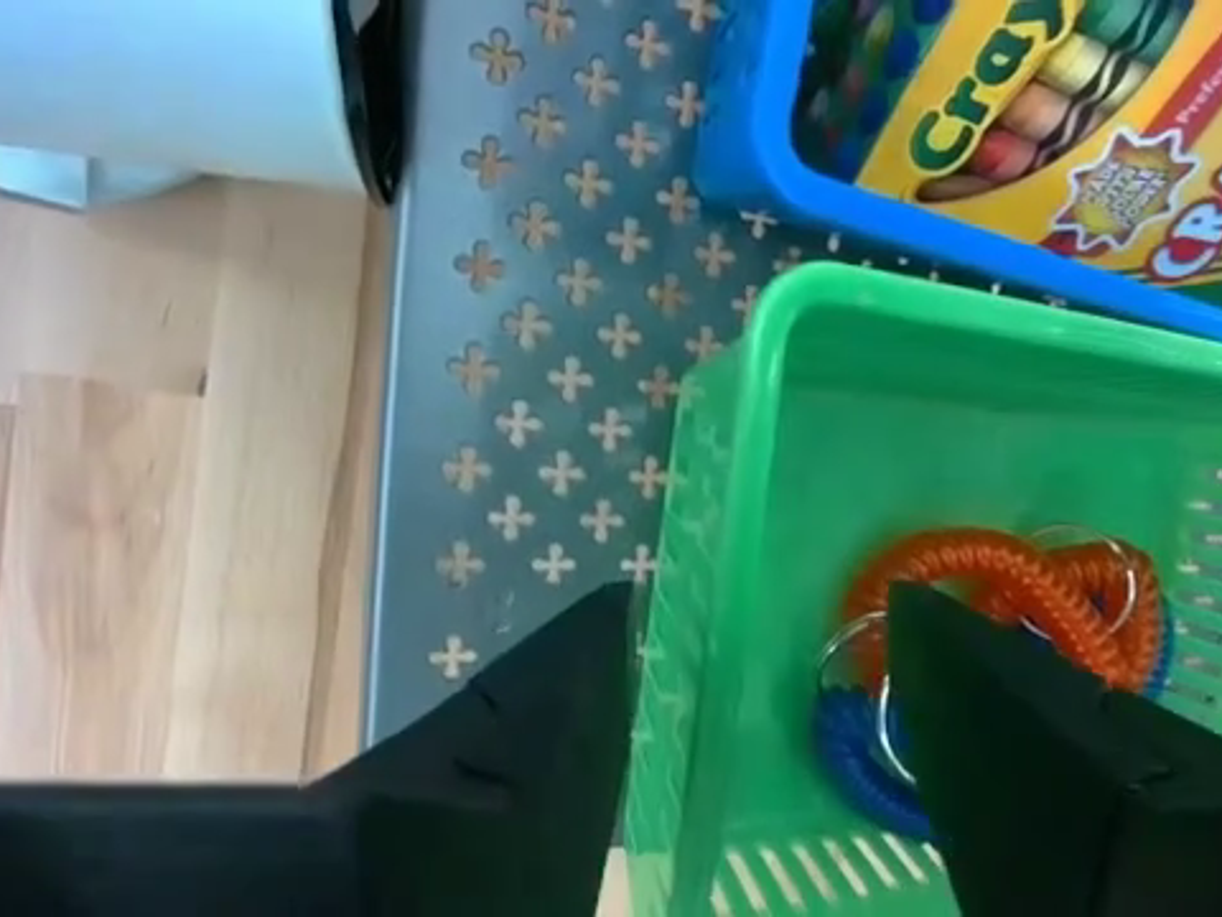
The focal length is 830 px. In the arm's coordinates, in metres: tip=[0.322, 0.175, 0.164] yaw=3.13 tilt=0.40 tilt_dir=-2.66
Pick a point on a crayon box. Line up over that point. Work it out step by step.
Crayon box: at (1144, 115)
Going straight down, the gripper lands at: (674, 544)
Offset right in the picture: about 0.064 m
Offset up in the picture: about 0.069 m
Picture right, in the arm's axes = (cos(yaw), sin(yaw)) = (cos(3.13), sin(3.13)) = (-1.000, 0.012)
Picture up, in the arm's axes = (-sin(yaw), cos(yaw)) = (-0.012, -1.000)
Move = offset right * picture right + offset up * picture up = 0.064 * (-1.000, 0.012) + 0.069 * (-0.012, -1.000) = (-0.065, -0.068) m
Target = tip + move = (0.322, 0.175) + (-0.065, -0.068) = (0.257, 0.107) m
Length of the move = sqrt((-0.065)^2 + (-0.068)^2) = 0.094 m
Lined up before moving (within 0.02 m)? 0.094 >= 0.02, so no
